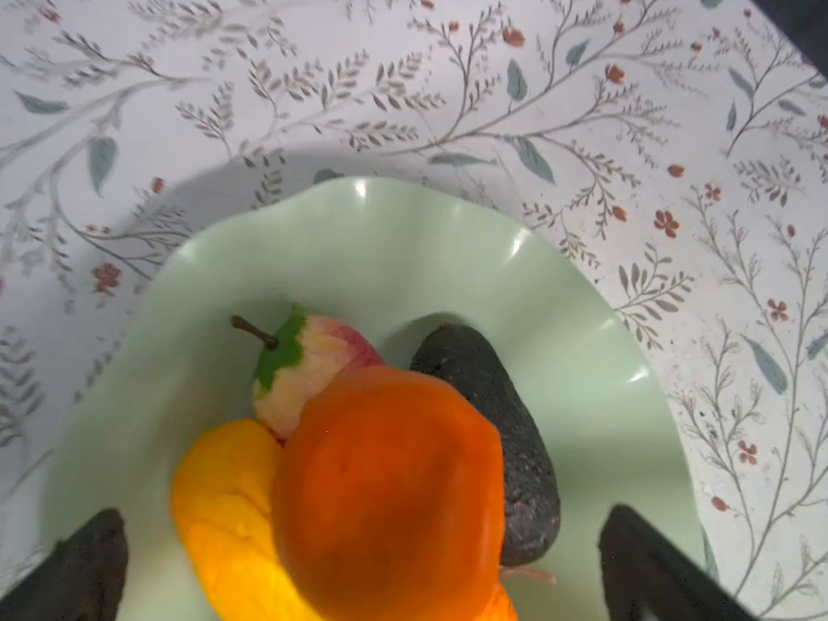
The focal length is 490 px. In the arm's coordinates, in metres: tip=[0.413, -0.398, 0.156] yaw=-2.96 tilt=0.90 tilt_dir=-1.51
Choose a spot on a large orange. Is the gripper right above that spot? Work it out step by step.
Large orange: pixel (388, 484)
Spot straight below the gripper: (336, 526)
Gap right in the picture ≈ 0.013 m
Gap up in the picture ≈ 0.009 m
Picture right, in the arm's axes = (cos(yaw), sin(yaw)) = (cos(-2.96), sin(-2.96)) = (-0.984, -0.181)
Picture up, in the arm's axes = (-sin(yaw), cos(yaw)) = (0.181, -0.984)
Move = gap right × picture right + gap up × picture up = 0.013 × (-0.984, -0.181) + 0.009 × (0.181, -0.984) = (-0.011, -0.011) m
Goal = tip + move = (0.413, -0.398) + (-0.011, -0.011) = (0.402, -0.409) m
Length of the move = √((-0.011)² + (-0.011)²) = 0.016 m
Lined up (within 0.02 m)? 0.016 < 0.02, so yes
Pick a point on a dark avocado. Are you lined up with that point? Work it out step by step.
Dark avocado: pixel (456, 356)
Spot straight below the gripper: (336, 526)
Gap right in the picture ≈ 0.058 m
Gap up in the picture ≈ 0.057 m
Picture right, in the arm's axes = (cos(yaw), sin(yaw)) = (cos(-2.96), sin(-2.96)) = (-0.984, -0.181)
Picture up, in the arm's axes = (-sin(yaw), cos(yaw)) = (0.181, -0.984)
Move = gap right × picture right + gap up × picture up = 0.058 × (-0.984, -0.181) + 0.057 × (0.181, -0.984) = (-0.047, -0.067) m
Goal = tip + move = (0.413, -0.398) + (-0.047, -0.067) = (0.366, -0.465) m
Length of the move = √((-0.047)² + (-0.067)²) = 0.082 m
Lined up (within 0.02 m)? 0.082 ≥ 0.02, so no
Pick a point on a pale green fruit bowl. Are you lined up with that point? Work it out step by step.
Pale green fruit bowl: pixel (383, 252)
Spot straight below the gripper: (336, 526)
Gap right in the picture ≈ 0.026 m
Gap up in the picture ≈ 0.097 m
Picture right, in the arm's axes = (cos(yaw), sin(yaw)) = (cos(-2.96), sin(-2.96)) = (-0.984, -0.181)
Picture up, in the arm's axes = (-sin(yaw), cos(yaw)) = (0.181, -0.984)
Move = gap right × picture right + gap up × picture up = 0.026 × (-0.984, -0.181) + 0.097 × (0.181, -0.984) = (-0.008, -0.100) m
Goal = tip + move = (0.413, -0.398) + (-0.008, -0.100) = (0.405, -0.498) m
Length of the move = √((-0.008)² + (-0.100)²) = 0.100 m
Lined up (within 0.02 m)? 0.100 ≥ 0.02, so no
